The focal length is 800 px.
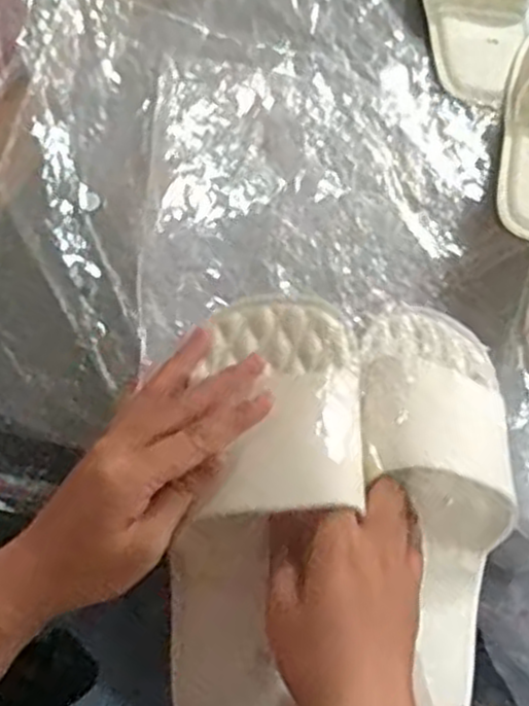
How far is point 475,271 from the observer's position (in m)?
0.545

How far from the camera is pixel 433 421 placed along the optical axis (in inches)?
16.88

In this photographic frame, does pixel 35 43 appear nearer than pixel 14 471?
No

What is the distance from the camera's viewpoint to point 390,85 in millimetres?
600

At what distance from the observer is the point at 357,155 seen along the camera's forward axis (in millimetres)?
577

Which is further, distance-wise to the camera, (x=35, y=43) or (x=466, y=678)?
(x=35, y=43)

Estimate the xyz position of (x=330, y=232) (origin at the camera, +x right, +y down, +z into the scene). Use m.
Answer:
(0.047, -0.084, 0.550)

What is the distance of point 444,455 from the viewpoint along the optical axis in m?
0.418

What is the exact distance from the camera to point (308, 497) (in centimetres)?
40.0

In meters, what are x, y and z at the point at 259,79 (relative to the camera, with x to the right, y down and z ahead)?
(-0.002, -0.200, 0.584)

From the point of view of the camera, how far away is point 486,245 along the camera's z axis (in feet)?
1.825

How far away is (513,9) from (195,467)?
0.491 meters

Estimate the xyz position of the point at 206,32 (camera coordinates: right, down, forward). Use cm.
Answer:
(-4.4, -24.7, 62.0)

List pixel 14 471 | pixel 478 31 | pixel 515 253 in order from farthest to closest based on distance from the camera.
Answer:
pixel 478 31
pixel 515 253
pixel 14 471

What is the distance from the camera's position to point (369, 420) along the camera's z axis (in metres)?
0.432

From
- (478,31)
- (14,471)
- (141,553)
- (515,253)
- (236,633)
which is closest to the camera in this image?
(141,553)

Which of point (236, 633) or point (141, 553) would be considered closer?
point (141, 553)

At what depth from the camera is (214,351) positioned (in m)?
0.448

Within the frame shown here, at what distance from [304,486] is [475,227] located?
261 millimetres

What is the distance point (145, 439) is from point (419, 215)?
0.282m

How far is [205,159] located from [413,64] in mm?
197

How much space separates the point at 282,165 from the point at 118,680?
37.3cm

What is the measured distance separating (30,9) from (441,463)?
0.444 m
